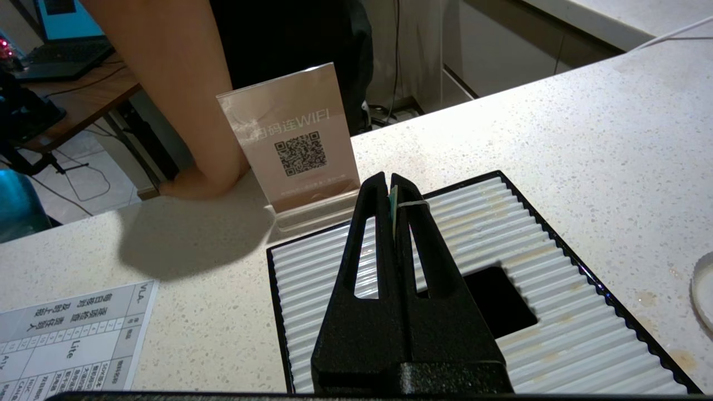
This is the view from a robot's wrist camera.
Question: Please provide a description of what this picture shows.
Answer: A black gripper extends over a pale speckled counter holding a ridged white panel with a dark border, a small upright sign and a printed sheet, while a person's arm rests nearby.

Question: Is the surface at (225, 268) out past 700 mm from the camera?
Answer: no

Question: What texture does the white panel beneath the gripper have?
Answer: Its surface is covered in parallel raised ridges.

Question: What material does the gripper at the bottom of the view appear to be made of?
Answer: Black plastic

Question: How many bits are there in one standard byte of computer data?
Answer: Eight bits

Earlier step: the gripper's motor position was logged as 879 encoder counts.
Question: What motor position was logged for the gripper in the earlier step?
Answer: 879 encoder counts

